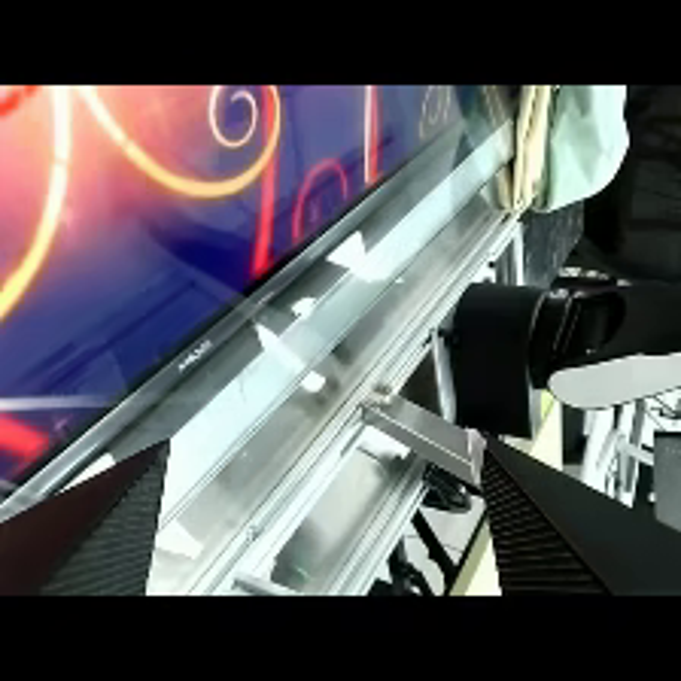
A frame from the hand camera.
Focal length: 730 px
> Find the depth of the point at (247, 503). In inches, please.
about 17.9 inches
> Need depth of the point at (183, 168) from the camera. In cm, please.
about 37.3 centimetres
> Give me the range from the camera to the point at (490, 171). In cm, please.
about 73.8 centimetres
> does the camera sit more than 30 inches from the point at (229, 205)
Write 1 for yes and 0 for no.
0
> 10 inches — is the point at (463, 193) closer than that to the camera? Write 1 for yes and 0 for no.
0
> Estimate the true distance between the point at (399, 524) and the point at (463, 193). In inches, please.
about 12.2 inches
